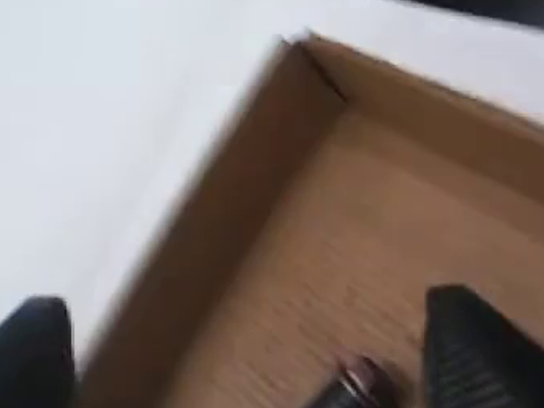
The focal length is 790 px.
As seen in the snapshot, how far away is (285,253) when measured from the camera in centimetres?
29.5

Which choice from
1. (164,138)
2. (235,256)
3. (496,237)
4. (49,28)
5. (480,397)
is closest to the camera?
(480,397)

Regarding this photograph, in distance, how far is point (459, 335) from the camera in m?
0.103

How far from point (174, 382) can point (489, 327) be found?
0.210 m

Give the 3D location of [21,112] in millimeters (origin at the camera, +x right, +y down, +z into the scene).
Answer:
(-124, -45, 389)

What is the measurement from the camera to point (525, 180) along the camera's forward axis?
24.5 centimetres

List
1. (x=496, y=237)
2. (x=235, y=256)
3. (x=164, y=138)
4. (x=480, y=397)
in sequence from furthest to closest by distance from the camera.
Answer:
(x=164, y=138)
(x=235, y=256)
(x=496, y=237)
(x=480, y=397)

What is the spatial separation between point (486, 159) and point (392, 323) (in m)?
0.062

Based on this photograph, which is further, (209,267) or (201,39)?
(201,39)

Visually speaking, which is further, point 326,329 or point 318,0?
point 318,0

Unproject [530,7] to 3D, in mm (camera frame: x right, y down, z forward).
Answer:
(93, -71, 284)

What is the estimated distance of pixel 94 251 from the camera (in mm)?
338

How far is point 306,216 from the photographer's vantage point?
0.295 m

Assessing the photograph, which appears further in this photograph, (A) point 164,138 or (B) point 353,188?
(A) point 164,138

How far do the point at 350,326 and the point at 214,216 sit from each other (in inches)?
2.36

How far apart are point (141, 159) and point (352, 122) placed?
0.324ft

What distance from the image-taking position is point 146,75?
358 mm

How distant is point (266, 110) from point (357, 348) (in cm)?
8.6

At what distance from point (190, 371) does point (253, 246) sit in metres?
0.050

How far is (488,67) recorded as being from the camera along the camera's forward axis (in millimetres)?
282

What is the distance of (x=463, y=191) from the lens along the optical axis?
0.271m

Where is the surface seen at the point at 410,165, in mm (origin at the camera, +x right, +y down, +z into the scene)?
(49, -14, 283)

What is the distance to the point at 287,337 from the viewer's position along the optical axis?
28.4cm
